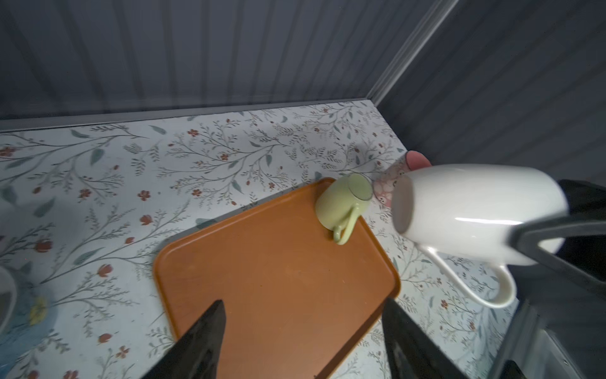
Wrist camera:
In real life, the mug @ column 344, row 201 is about 11.9 cm long.
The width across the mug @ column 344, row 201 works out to 8.3 cm.
